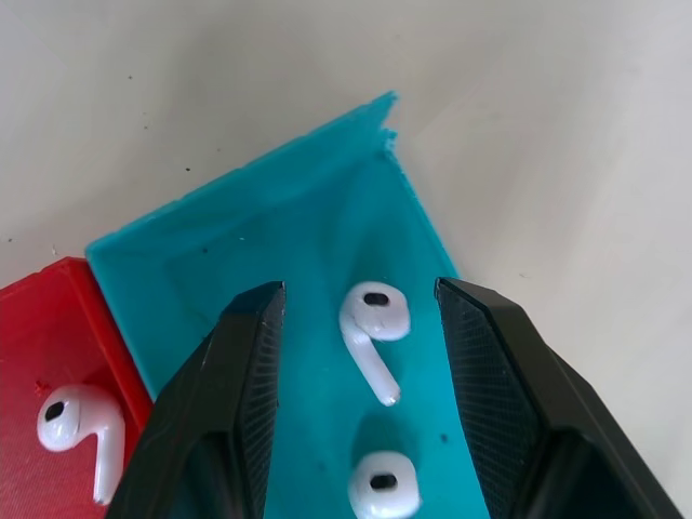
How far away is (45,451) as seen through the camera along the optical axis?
119 mm

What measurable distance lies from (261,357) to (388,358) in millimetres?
52

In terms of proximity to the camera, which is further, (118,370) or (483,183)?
(483,183)

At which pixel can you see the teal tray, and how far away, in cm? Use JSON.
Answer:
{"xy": [270, 226], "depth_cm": 12.1}

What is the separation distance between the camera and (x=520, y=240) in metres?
0.13

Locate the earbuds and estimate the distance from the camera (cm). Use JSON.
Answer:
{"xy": [375, 322], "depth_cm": 10.8}

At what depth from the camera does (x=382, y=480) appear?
106 mm

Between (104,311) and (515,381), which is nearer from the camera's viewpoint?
(515,381)

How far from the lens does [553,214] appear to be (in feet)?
0.42

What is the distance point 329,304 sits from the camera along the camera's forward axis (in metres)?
0.12

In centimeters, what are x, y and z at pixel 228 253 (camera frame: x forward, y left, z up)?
(12.1, 3.1, 0.1)

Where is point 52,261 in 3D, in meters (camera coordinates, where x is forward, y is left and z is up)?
(0.128, 0.086, -0.001)

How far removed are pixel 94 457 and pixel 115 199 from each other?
74 millimetres

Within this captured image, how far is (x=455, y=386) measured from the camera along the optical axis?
0.343ft

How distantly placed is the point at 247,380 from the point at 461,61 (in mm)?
115

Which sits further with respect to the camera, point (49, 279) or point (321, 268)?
point (321, 268)

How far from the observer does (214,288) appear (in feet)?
0.39

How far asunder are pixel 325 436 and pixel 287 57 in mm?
112

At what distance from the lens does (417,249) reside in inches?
4.69
